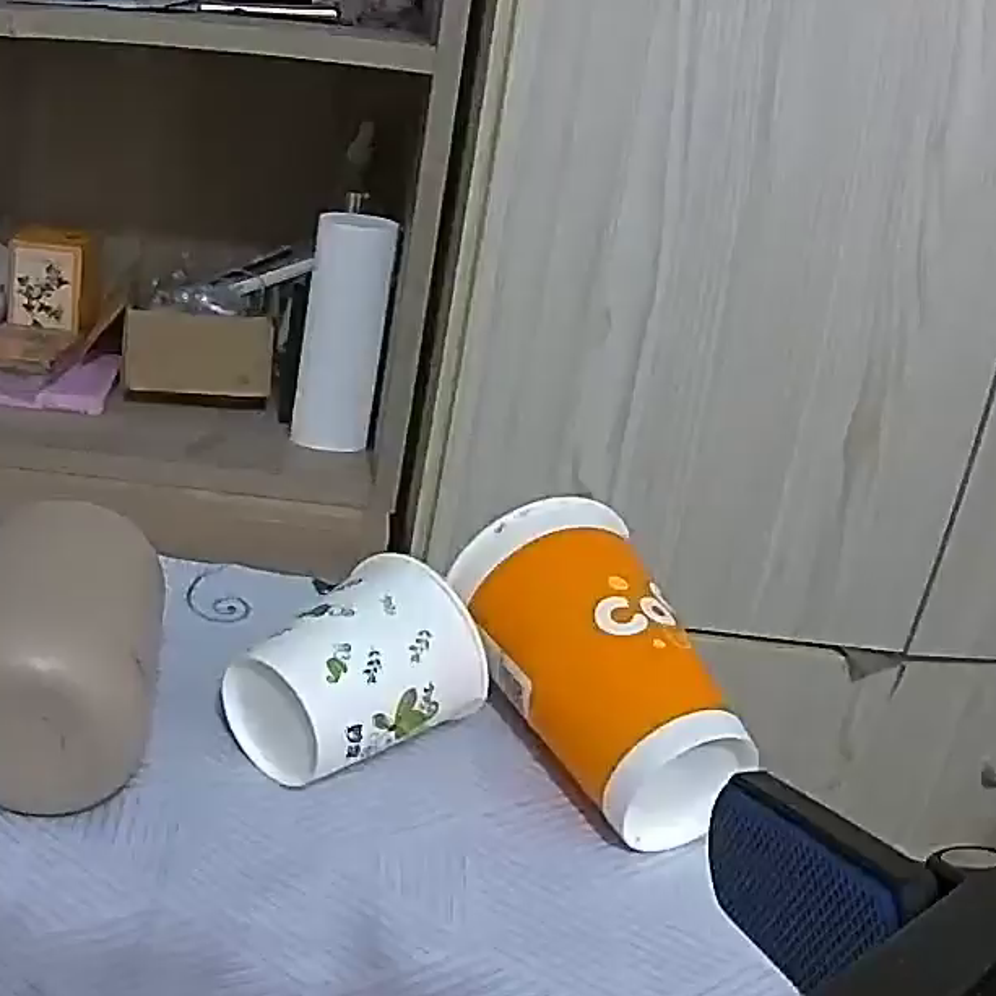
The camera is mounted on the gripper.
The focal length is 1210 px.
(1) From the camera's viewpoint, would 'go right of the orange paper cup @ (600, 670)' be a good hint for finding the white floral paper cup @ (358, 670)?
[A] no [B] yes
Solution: [A]
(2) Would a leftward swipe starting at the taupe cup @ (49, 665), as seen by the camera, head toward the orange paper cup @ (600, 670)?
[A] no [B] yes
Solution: [A]
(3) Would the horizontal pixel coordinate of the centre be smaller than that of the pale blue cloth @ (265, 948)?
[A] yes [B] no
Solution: [B]
